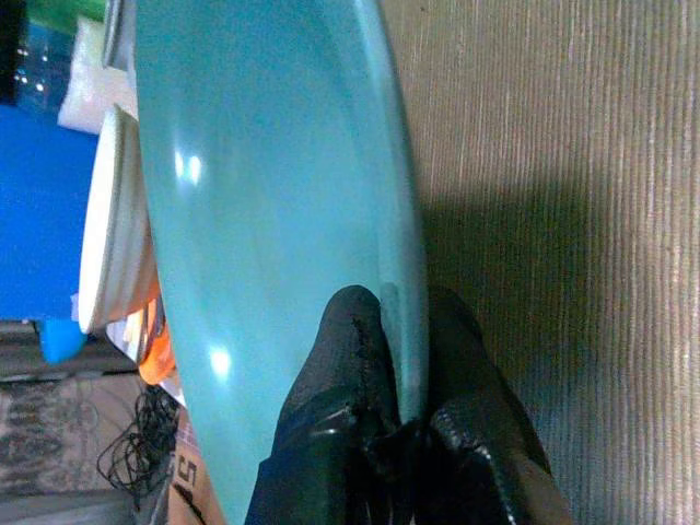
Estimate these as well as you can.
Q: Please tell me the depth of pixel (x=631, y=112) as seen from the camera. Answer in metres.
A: 0.106
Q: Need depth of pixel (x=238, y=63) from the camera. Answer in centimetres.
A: 14.9
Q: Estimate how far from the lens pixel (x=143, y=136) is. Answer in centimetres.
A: 19.8
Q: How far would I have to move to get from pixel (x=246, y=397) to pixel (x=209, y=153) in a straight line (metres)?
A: 0.107
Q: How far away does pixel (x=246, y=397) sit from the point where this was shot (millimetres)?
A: 193
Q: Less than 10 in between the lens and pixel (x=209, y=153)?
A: Yes.
